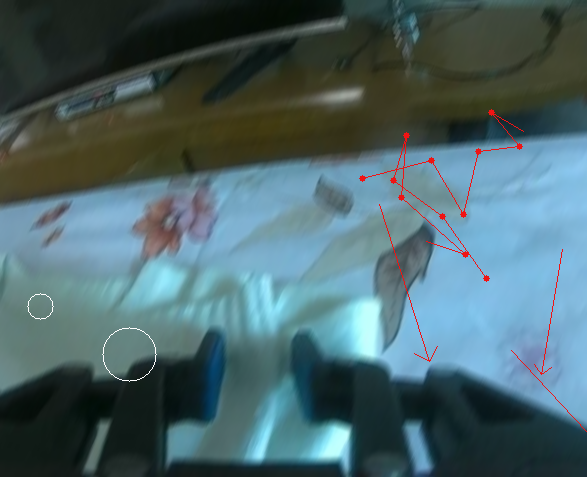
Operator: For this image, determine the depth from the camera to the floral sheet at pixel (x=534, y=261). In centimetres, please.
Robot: 17.1 cm
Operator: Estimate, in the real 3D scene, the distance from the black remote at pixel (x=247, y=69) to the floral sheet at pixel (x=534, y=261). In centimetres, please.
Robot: 61.2 cm
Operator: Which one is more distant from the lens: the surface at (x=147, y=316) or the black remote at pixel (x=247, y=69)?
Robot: The black remote at pixel (x=247, y=69)
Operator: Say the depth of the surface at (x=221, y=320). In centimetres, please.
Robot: 18.1 cm
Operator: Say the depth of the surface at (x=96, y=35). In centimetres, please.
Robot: 69.8 cm
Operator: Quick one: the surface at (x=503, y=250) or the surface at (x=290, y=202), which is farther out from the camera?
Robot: The surface at (x=290, y=202)
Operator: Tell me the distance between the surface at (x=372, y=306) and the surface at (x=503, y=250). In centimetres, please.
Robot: 7.0 cm
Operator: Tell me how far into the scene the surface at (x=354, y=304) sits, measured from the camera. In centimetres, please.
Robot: 16.4 cm
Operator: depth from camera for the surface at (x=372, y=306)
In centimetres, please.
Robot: 16.3 cm
